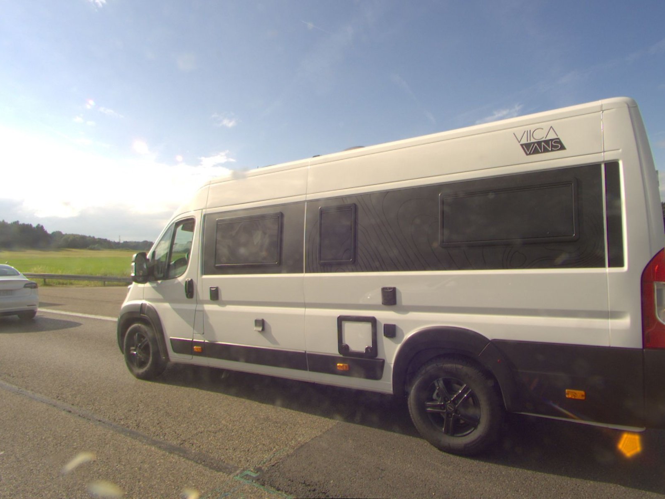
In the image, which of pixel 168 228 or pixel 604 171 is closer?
pixel 604 171

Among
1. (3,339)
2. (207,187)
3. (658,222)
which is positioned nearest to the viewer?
(658,222)

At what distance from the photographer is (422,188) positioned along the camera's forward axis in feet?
10.8

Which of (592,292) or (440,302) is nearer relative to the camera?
(592,292)

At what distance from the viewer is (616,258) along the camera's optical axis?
254 cm

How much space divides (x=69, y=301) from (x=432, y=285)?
52.0ft

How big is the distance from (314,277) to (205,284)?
4.83 feet

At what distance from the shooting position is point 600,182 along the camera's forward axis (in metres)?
2.63

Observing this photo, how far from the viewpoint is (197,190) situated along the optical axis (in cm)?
487

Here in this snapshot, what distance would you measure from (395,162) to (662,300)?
206cm

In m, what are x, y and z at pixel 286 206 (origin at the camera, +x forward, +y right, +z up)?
(4.03, -0.45, 0.40)

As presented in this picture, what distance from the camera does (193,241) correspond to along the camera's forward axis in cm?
467

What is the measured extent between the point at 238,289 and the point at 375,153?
6.39 ft

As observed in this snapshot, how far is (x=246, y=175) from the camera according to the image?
4459mm

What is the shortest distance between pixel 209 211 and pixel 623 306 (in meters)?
3.95

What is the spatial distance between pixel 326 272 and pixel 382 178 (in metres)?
0.95

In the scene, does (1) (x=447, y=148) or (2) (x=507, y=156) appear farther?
(1) (x=447, y=148)

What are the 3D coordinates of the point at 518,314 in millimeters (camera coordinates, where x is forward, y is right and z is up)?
(2848, 1306, -437)

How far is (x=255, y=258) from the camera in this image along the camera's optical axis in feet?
16.3

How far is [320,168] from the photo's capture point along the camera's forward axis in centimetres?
390

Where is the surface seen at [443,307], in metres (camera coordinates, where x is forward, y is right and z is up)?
(3.11, 0.85, -0.43)

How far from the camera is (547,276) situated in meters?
2.76

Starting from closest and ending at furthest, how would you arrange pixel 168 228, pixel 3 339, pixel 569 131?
pixel 569 131 < pixel 168 228 < pixel 3 339
